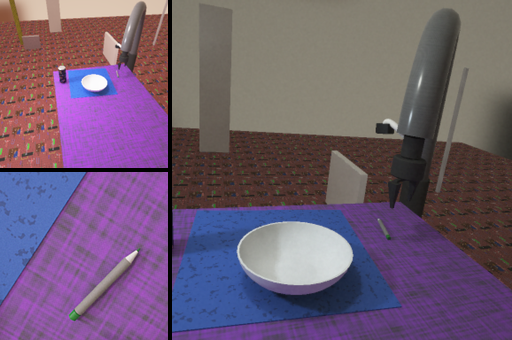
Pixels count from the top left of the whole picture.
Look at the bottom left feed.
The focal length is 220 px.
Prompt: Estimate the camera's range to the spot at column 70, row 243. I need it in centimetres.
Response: About 21.7 centimetres.

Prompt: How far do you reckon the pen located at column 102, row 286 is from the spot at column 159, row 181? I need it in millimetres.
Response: Approximately 110 millimetres.

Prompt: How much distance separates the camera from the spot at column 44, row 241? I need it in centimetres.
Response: Its depth is about 22.2 centimetres.

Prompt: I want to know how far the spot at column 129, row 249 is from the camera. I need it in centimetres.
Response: The spot at column 129, row 249 sits about 20.7 centimetres away.

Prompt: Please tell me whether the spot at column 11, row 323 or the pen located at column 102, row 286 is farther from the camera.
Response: The spot at column 11, row 323 is the farther one.

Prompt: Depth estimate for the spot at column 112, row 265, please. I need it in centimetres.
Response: The spot at column 112, row 265 sits about 21.2 centimetres away.

